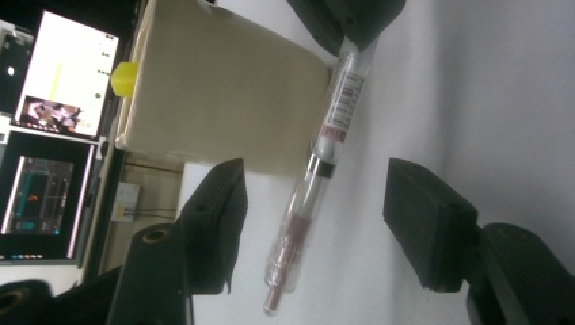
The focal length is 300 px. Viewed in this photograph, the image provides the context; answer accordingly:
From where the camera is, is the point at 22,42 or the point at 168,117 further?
the point at 22,42

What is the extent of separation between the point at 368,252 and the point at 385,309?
0.085 feet

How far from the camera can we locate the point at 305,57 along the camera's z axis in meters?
0.174

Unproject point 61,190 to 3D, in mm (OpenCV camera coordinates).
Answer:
(-1188, 144, 1534)

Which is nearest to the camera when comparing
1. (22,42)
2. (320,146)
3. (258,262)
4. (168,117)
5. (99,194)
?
(320,146)

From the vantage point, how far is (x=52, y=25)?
5.069ft

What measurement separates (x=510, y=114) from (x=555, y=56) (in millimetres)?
22

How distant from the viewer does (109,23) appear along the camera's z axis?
170.7 cm

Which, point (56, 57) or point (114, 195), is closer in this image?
point (114, 195)

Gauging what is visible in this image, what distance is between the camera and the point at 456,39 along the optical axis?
12.7 centimetres

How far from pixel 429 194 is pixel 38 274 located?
202.2 centimetres

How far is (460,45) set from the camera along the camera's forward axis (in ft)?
0.412

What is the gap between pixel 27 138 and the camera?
4.848 ft

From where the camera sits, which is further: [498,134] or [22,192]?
[22,192]

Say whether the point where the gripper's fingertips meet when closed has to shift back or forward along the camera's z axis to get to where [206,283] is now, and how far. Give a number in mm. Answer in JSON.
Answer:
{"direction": "back", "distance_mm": 46}

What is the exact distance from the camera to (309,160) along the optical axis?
11.0 cm

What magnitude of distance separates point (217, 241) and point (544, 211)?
3.99 inches

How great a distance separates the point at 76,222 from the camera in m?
1.560

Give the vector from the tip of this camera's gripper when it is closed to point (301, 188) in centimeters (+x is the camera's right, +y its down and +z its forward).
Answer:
(-0.4, 0.2, -0.2)

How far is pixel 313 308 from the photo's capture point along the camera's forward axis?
169 mm

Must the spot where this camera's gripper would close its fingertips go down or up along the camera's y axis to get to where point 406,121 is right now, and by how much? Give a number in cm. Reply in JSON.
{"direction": "up", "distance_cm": 2.8}

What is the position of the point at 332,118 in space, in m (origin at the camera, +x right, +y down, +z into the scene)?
(0.016, -0.015, 0.103)

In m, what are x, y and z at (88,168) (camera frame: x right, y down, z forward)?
(-1.094, 0.031, 1.606)

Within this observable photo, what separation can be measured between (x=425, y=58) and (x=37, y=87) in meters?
1.971

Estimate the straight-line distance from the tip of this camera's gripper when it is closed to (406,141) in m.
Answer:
0.056

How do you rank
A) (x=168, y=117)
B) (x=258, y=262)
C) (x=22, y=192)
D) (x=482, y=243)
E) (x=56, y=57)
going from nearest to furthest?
(x=482, y=243)
(x=168, y=117)
(x=258, y=262)
(x=22, y=192)
(x=56, y=57)

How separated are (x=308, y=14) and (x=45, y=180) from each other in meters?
1.880
